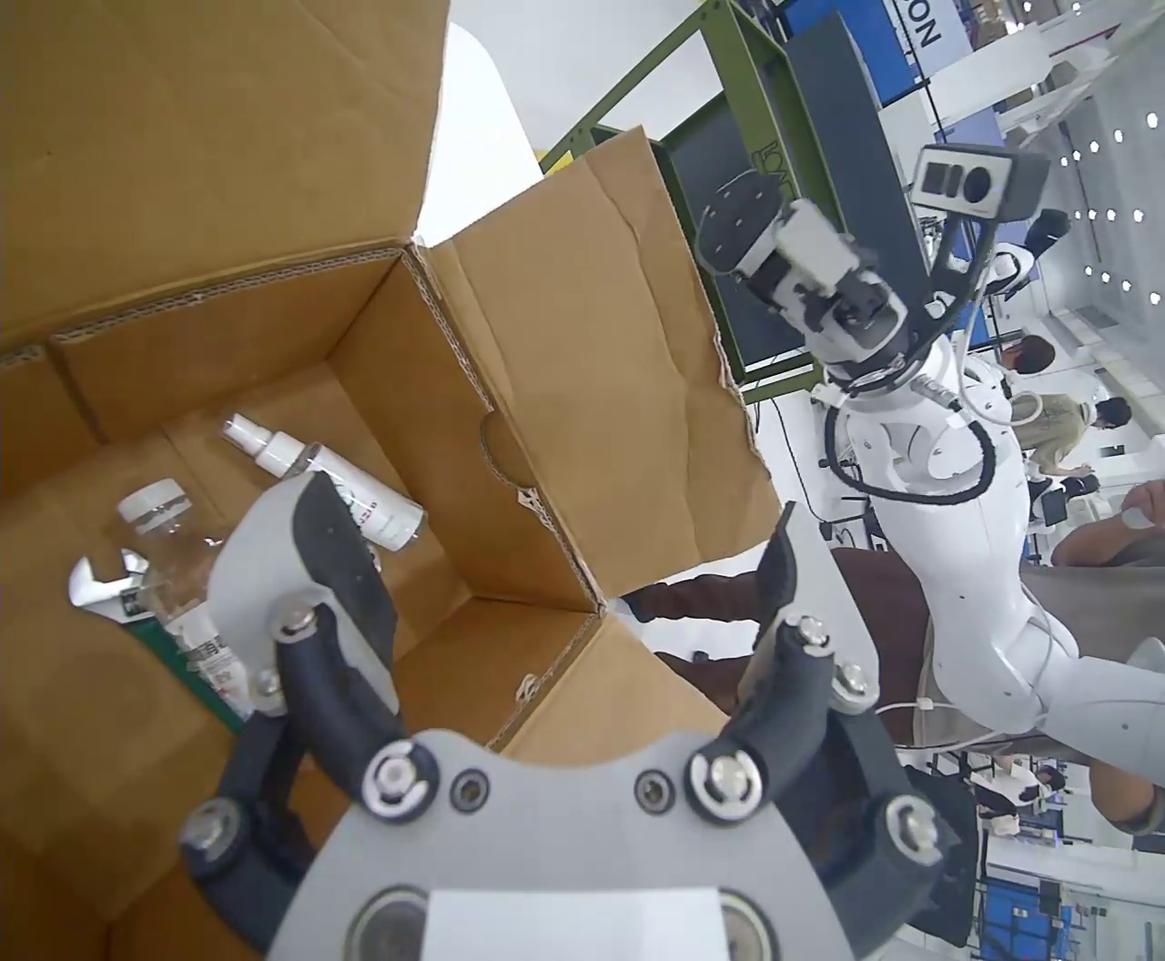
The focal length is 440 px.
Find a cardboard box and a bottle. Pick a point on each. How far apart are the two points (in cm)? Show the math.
Cardboard box: at (216, 171), depth: about 13.1 cm
Bottle: at (386, 515), depth: about 31.1 cm
Gap in the image plane: about 12.4 cm
Depth gap = 31.1 - 13.1 = 18.0 cm
Straight-line distance = sqrt(gap in the image plane^2 + depth gap^2) = sqrt(12.4^2 + 18.0^2) = 21.9 cm
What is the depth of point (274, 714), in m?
0.07
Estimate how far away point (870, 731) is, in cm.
7.3
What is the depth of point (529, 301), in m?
0.23
